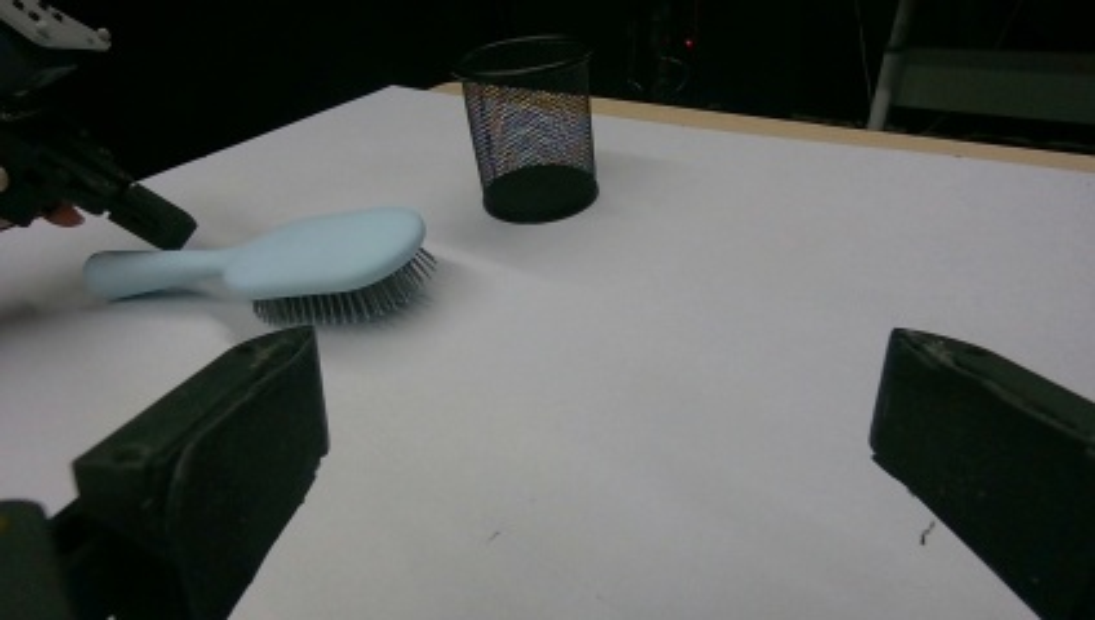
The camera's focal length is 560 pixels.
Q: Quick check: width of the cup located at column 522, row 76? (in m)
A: 0.075
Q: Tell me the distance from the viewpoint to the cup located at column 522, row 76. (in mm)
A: 315
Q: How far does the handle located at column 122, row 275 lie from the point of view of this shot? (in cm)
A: 33.9
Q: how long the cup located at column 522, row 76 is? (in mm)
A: 124
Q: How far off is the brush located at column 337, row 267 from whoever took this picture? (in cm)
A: 27.7
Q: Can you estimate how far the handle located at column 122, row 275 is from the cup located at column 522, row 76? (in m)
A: 0.270
